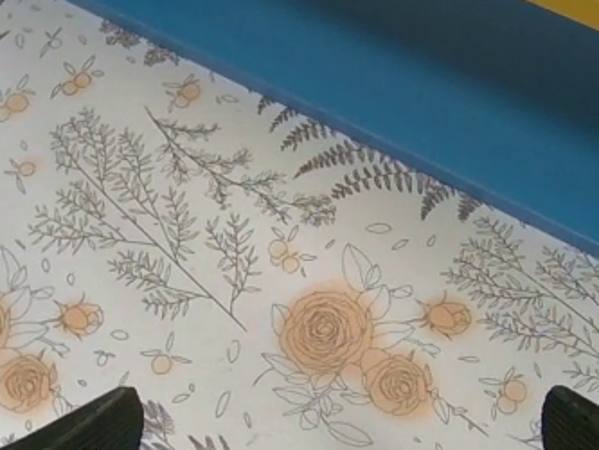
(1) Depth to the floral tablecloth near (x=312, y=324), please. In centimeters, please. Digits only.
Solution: 32.5
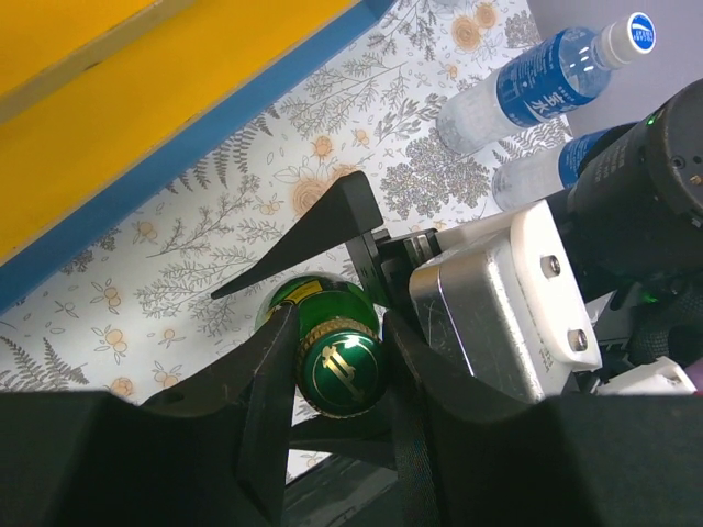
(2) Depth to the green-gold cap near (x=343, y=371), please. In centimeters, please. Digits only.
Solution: 12.5
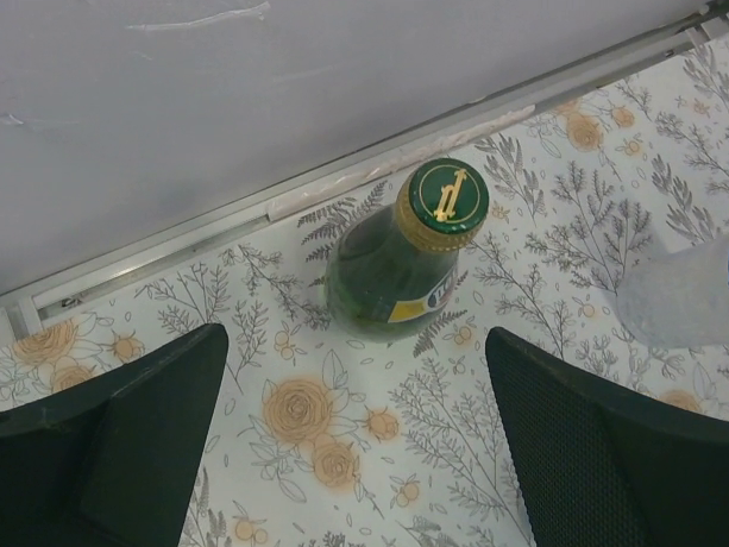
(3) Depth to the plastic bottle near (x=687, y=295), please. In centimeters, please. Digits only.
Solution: 27.7
